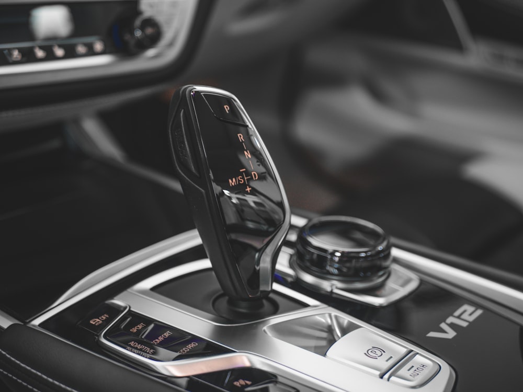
1. Please report the distance between the lens and the gear shift lever.
Approximately 39.7 centimeters.
2. Next: point (x=71, y=285) or point (x=155, y=223), which is closer to the camera?
The nearer one is point (x=71, y=285).
3. I'd like to know which is nearer the camera: point (x=234, y=221) or point (x=315, y=281).
Point (x=234, y=221) is the nearer one.
